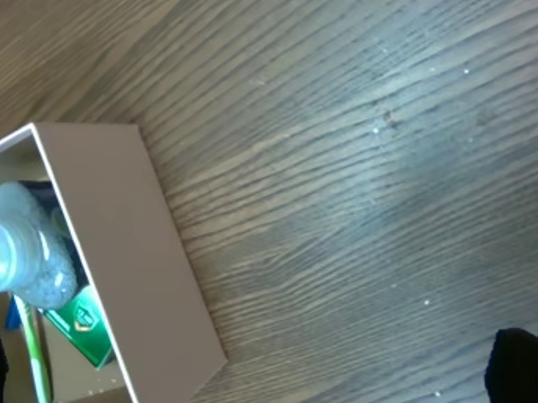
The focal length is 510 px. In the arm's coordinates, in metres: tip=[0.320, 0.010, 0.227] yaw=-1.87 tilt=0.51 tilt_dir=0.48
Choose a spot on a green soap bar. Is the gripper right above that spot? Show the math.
Green soap bar: pixel (77, 317)
Spot straight below the gripper: (381, 203)
Error right in the image ≈ -0.212 m
Error up in the image ≈ -0.094 m
Image right, in the arm's axes = (cos(yaw), sin(yaw)) = (cos(-1.87), sin(-1.87)) = (-0.295, -0.956)
Image up, in the arm's axes = (-sin(yaw), cos(yaw)) = (0.956, -0.295)
Move = error right * image right + error up * image up = -0.212 * (-0.295, -0.956) + (-0.094) * (0.956, -0.295) = (-0.027, 0.230) m
Goal = tip + move = (0.320, 0.010) + (-0.027, 0.230) = (0.293, 0.240) m
Length of the move = sqrt((-0.027)^2 + 0.230^2) = 0.232 m
Lined up (within 0.02 m)? 0.232 >= 0.02, so no
